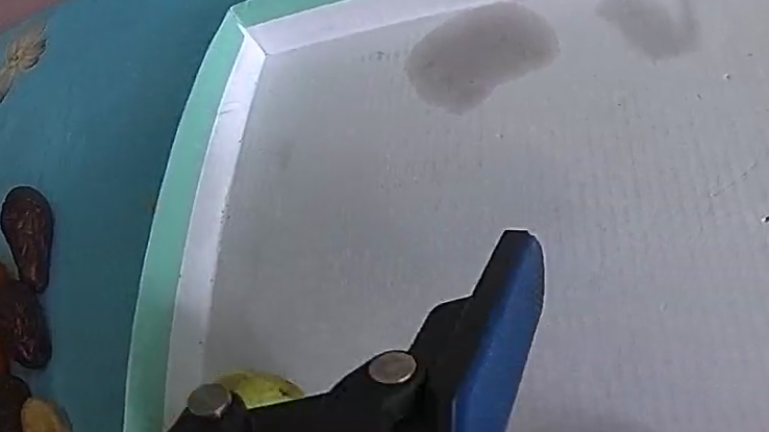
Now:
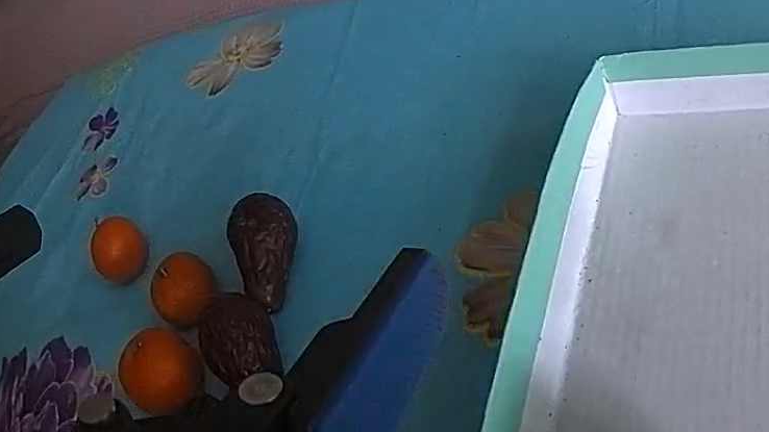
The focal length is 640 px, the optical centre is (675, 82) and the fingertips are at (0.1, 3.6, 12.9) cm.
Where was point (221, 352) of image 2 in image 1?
[2, 332]
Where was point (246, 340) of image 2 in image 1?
[15, 318]
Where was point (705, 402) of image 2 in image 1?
[301, 319]
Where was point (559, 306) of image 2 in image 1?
[199, 244]
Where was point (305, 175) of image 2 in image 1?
[58, 160]
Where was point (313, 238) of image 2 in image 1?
[63, 217]
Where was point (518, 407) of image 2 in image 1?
[163, 341]
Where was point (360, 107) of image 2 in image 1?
[95, 87]
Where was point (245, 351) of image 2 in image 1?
[16, 327]
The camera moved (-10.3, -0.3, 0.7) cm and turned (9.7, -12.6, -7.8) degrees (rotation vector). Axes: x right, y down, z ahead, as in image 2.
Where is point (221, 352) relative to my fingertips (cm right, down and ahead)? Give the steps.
Same point in image 1: (2, 332)
Lens distortion: too large to triangulate
Depth ~ 17.8 cm
Right of the camera ~ -16.9 cm
Down from the camera ~ 10.1 cm
From the fingertips = (right, down, depth) - fingertips = (-16.9, 10.1, 17.8) - (0.1, 3.6, 12.9) = (-17.0, 6.5, 4.9) cm
Would the fingertips close on that exact spot? no
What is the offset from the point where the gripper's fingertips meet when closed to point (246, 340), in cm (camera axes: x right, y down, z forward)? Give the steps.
Same point in image 1: (15, 318)
Lens distortion: too large to triangulate
Depth ~ 18.4 cm
Right of the camera ~ -16.0 cm
Down from the camera ~ 9.6 cm
From the fingertips = (right, down, depth) - fingertips = (-16.0, 9.6, 18.4) - (0.1, 3.6, 12.9) = (-16.1, 6.0, 5.5) cm
Would the fingertips close on that exact spot? no
